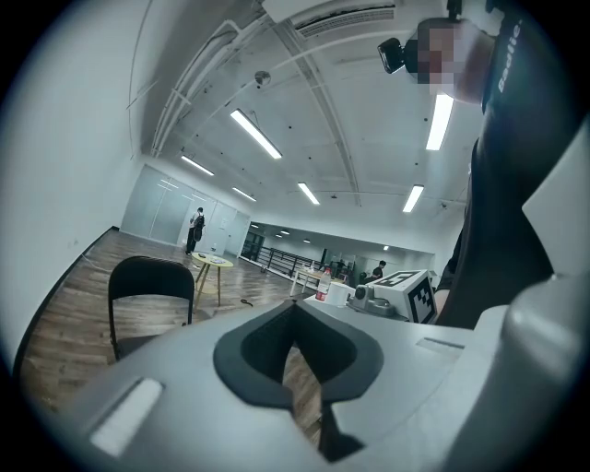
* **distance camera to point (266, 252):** 5.8 meters.
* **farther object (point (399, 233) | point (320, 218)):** Point (320, 218).
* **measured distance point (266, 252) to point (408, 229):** 5.3 meters.
